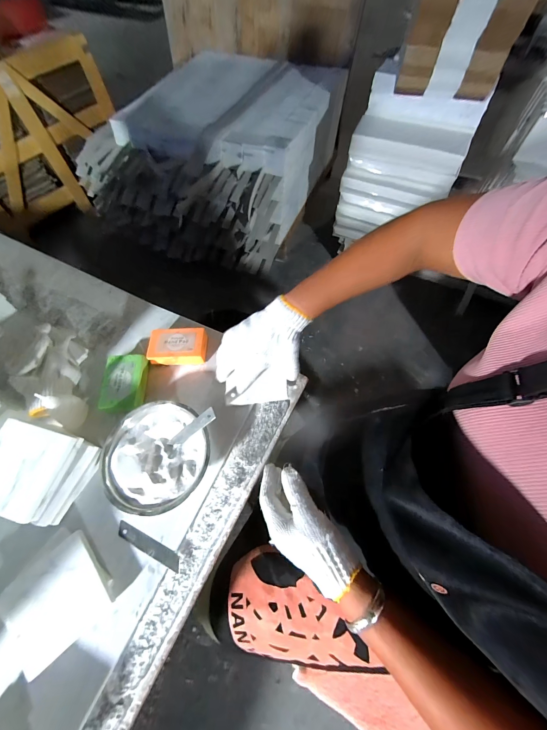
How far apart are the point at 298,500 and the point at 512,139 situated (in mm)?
1698

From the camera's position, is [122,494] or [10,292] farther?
[10,292]

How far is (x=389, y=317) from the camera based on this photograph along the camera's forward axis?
1.432m

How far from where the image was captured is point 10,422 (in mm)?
350

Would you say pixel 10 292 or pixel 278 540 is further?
pixel 10 292

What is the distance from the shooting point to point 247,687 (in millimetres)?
823

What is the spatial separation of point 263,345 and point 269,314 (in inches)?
1.86

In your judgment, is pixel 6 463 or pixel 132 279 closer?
pixel 6 463

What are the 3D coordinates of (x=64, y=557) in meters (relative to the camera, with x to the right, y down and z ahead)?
(-0.262, 0.242, 0.336)

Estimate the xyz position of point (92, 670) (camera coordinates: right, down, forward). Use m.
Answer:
(-0.206, 0.349, 0.305)

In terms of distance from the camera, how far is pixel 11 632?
0.304m

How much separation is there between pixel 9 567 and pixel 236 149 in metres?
1.585

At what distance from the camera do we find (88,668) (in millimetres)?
304

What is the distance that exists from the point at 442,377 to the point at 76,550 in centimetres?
138.8

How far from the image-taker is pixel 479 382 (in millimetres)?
227

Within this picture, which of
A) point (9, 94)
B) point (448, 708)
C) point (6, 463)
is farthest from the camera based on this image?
point (9, 94)

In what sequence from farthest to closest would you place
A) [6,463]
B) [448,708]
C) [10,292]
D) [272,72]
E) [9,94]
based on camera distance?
[272,72] > [9,94] > [10,292] > [6,463] > [448,708]

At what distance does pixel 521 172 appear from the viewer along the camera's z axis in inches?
41.83

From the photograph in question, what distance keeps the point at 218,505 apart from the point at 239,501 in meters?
0.031

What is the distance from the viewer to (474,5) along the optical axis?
2.262 ft

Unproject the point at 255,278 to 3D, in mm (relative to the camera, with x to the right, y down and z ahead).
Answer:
(-101, -496, 1543)

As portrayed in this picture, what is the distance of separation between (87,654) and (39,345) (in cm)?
41.5

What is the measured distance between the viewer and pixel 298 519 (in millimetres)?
312
